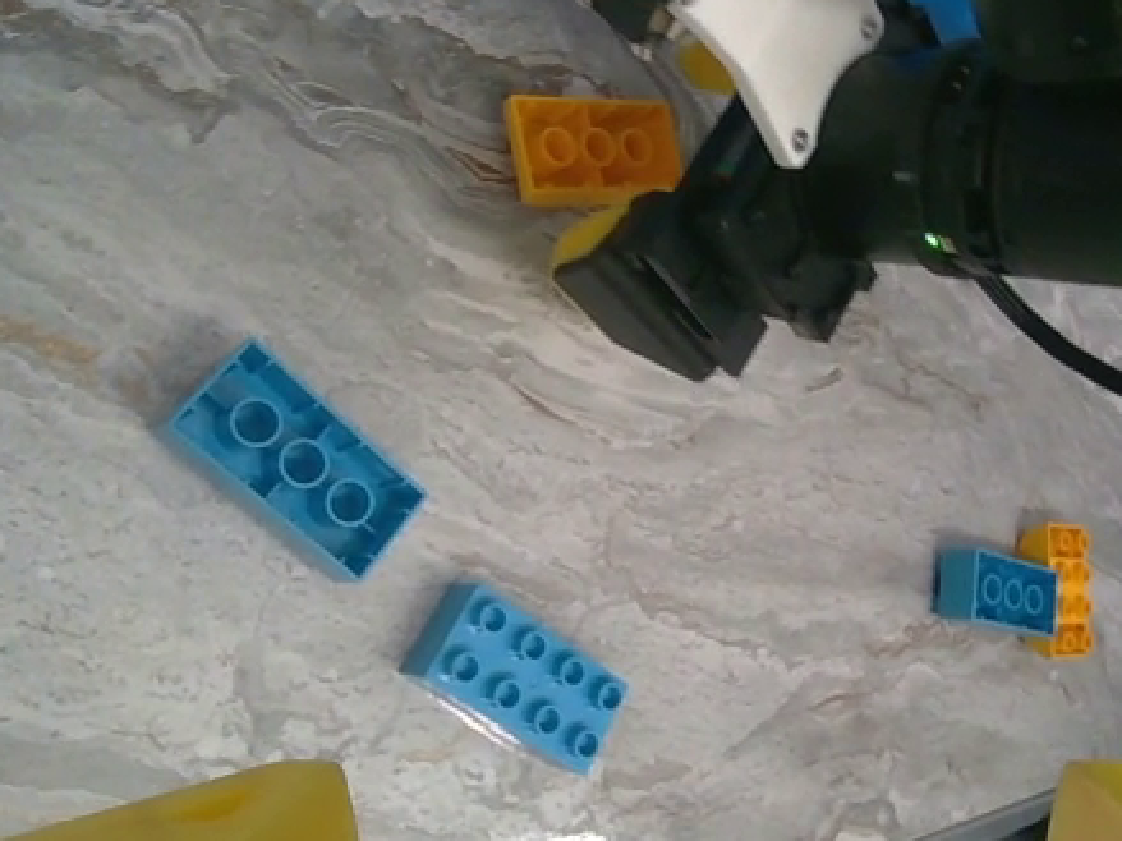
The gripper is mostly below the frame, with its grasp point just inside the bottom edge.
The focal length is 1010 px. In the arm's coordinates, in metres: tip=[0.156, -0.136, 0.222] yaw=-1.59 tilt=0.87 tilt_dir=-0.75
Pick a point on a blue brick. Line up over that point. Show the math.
Blue brick: at (256, 430)
Spot straight below the gripper: (191, 677)
Error right in the picture ≈ 0.008 m
Error up in the picture ≈ 0.063 m
Picture right, in the arm's axes = (cos(yaw), sin(yaw)) = (cos(-1.59), sin(-1.59)) = (-0.019, -1.000)
Picture up, in the arm's axes = (-sin(yaw), cos(yaw)) = (1.000, -0.019)
Move = error right * picture right + error up * picture up = 0.008 * (-0.019, -1.000) + 0.063 * (1.000, -0.019) = (0.063, -0.009) m
Target = tip + move = (0.156, -0.136) + (0.063, -0.009) = (0.219, -0.145) m
Length of the move = sqrt(0.063^2 + (-0.009)^2) = 0.064 m
Lined up to begin with (within 0.02 m)? 0.064 >= 0.02, so no
